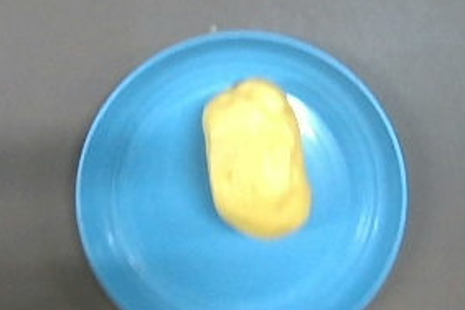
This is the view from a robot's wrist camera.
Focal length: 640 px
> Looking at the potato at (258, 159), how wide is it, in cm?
5.5 cm
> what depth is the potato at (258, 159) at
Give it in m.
0.360 m
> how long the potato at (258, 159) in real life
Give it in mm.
92 mm
